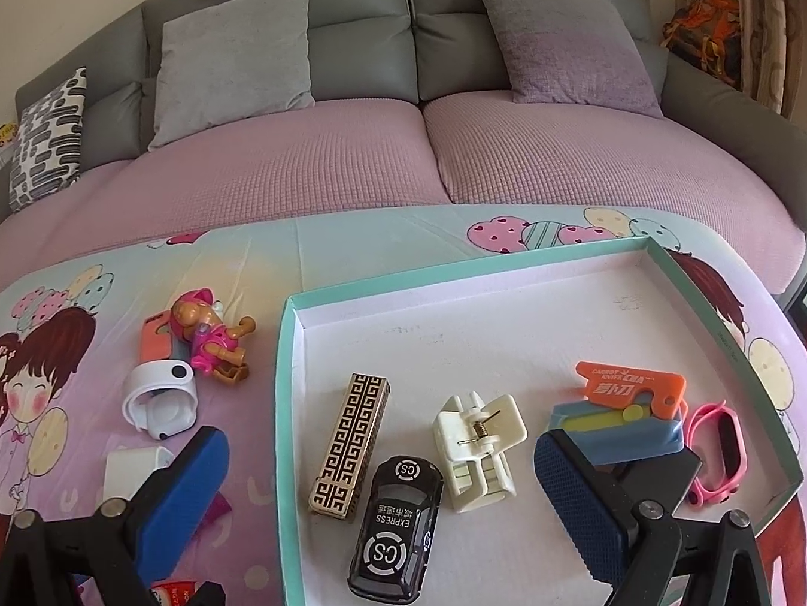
How far is the orange cutter at (629, 388) to the teal tray at (282, 378) in centimeters?
Answer:
18.1
Need to know the nearer one: the orange cutter at (629, 388) or the grey sofa at (407, 48).
Answer:
orange cutter
How far should the jaws open to grab the patterned box at (350, 445) in centimeters?
Answer:
2.1
closest to cam between the patterned box at (350, 445) and the white hair clip at (480, 449)?
Answer:
white hair clip
Which is closest to the camera between the black toy car at (396, 534) and the teal tray at (282, 378)?
Answer:
black toy car
